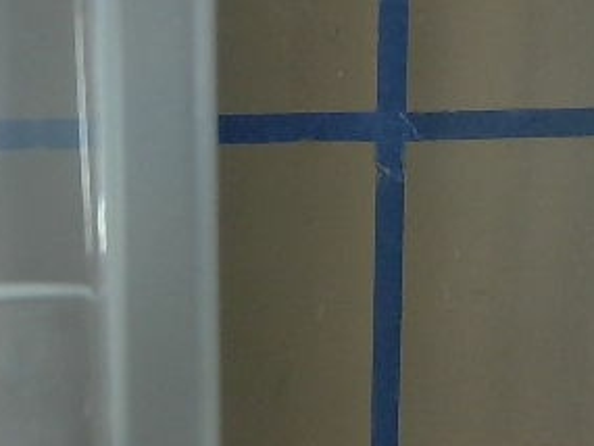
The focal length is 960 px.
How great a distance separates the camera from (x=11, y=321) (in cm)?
32.3

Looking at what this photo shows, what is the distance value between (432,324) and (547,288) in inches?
1.67

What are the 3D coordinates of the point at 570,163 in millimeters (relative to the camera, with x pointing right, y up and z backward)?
(94, 20, -327)

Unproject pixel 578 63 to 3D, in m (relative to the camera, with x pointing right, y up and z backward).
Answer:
(0.094, 0.053, -0.316)

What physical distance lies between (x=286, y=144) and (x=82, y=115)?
6.7 centimetres

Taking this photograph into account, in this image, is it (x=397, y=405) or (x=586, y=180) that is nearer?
(x=586, y=180)

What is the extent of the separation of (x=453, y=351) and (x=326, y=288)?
0.171ft

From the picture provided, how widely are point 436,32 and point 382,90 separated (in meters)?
0.026

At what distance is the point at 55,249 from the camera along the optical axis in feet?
1.060

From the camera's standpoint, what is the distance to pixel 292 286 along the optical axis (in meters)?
0.336

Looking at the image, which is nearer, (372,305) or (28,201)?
(28,201)

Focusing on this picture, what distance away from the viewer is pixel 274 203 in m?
0.326

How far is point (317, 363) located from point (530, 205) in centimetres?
9.3

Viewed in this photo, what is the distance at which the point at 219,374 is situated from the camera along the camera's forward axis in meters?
0.346

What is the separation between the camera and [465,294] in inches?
13.43

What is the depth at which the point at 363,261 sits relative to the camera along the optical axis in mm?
335

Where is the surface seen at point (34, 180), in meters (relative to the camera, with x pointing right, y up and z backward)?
(-0.085, 0.014, -0.317)

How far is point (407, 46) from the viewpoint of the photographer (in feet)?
1.019

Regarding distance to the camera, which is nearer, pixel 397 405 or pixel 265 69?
pixel 265 69

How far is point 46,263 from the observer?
0.324m
